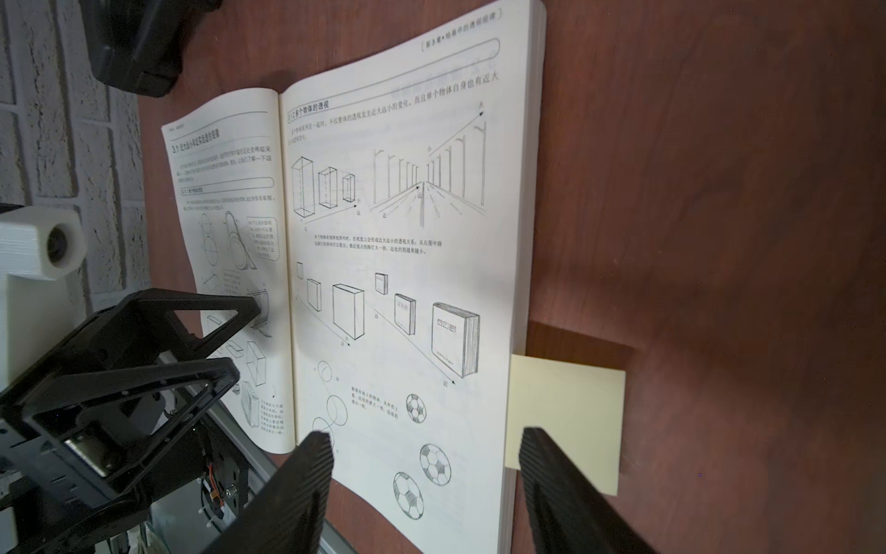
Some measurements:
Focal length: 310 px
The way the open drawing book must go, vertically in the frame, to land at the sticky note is down.
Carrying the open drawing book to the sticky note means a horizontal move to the right in the frame.
